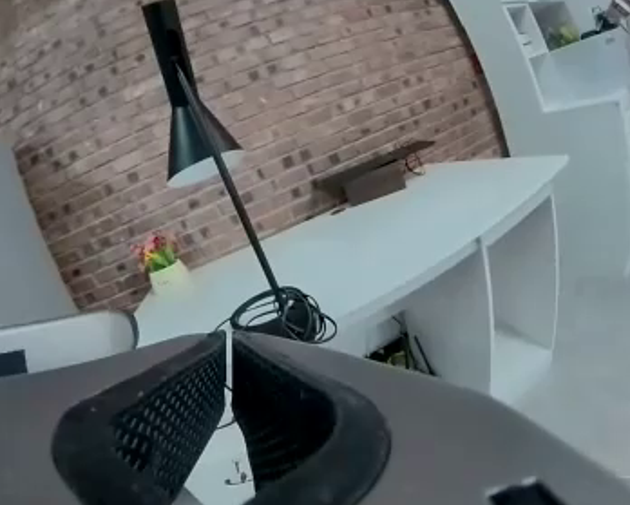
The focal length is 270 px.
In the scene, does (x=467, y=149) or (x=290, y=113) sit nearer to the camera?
(x=290, y=113)

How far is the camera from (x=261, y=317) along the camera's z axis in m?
0.48

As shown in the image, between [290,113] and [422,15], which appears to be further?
[422,15]

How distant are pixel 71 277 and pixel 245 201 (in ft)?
2.44

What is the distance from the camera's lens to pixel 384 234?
2.197ft

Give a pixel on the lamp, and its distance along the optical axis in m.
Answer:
(194, 136), 0.333 m

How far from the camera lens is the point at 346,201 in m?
1.08

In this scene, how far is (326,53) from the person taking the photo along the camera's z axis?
0.93 metres

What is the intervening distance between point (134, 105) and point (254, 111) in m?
0.44

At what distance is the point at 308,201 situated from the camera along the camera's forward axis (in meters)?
1.03

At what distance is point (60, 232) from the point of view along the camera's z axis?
723 mm

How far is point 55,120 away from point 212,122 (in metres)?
0.87

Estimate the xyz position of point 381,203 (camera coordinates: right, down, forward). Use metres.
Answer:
(0.214, -0.151, 0.891)

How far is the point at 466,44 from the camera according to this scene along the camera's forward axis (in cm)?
115.3

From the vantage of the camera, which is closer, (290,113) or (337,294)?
(337,294)

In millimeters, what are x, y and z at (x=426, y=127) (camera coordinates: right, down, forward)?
(515, -525, 1150)

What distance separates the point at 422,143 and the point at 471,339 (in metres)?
0.64

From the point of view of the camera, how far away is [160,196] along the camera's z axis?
0.83 metres
